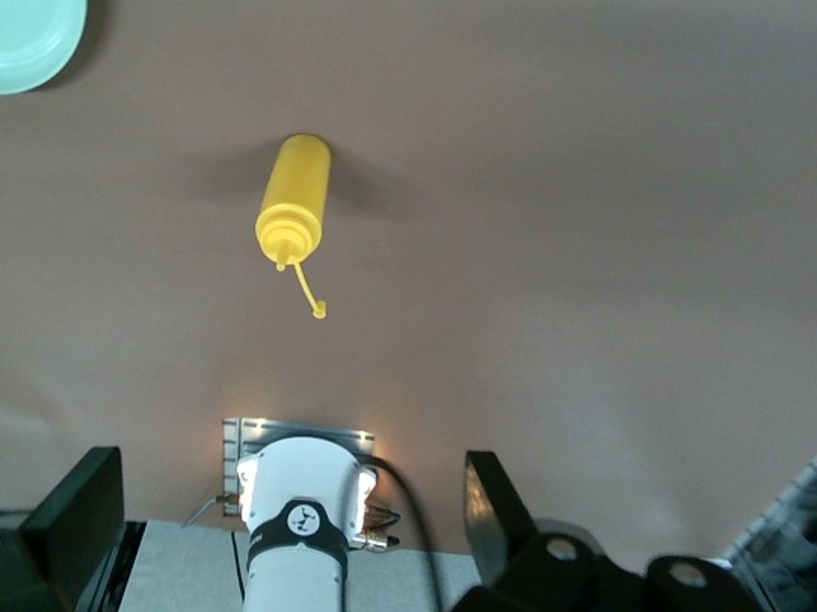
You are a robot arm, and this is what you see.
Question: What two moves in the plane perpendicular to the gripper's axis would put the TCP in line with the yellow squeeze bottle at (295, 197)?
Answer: left 0.018 m and up 0.069 m

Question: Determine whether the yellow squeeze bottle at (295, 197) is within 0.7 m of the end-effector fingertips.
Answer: yes

